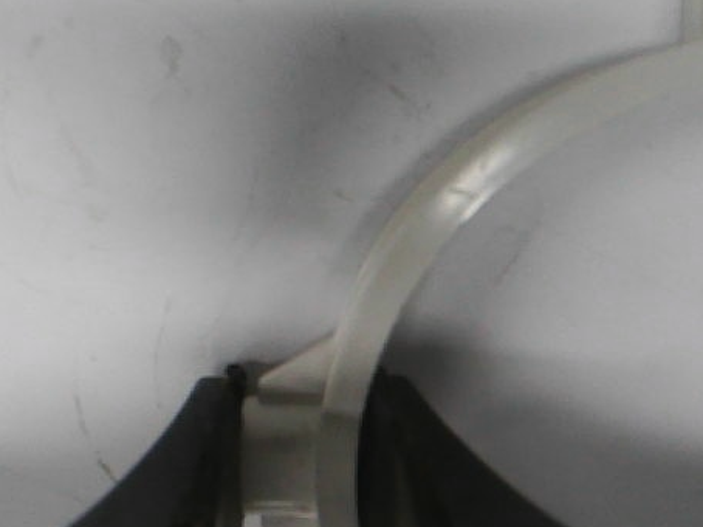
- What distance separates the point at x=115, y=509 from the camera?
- 80 mm
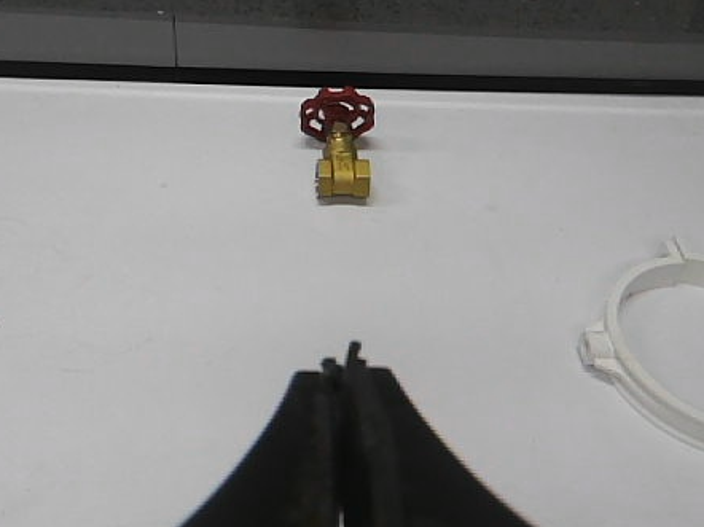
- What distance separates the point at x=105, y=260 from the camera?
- 453 mm
